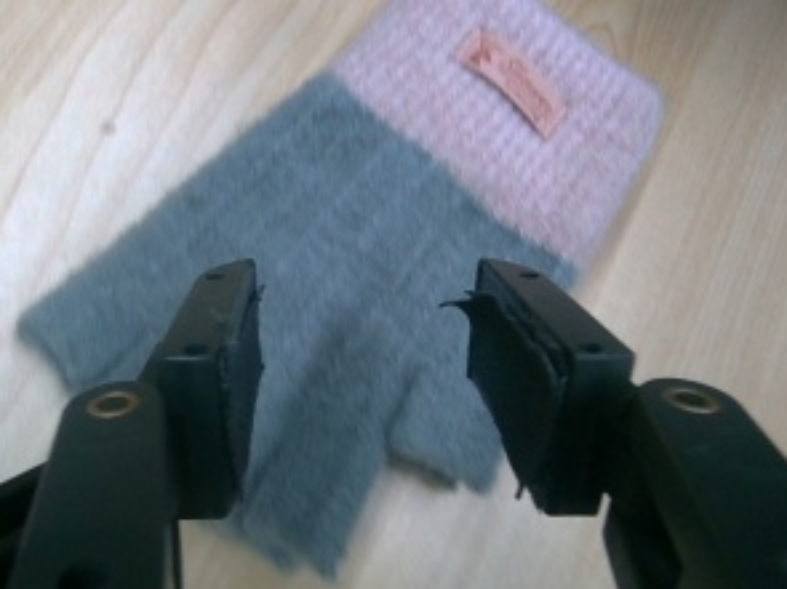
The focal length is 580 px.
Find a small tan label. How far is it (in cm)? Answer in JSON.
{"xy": [513, 81], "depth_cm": 19.0}
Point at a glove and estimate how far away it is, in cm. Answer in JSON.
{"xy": [364, 251], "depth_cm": 16.5}
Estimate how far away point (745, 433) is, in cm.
6.7
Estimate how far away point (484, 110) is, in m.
0.186
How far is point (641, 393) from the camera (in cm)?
7.4
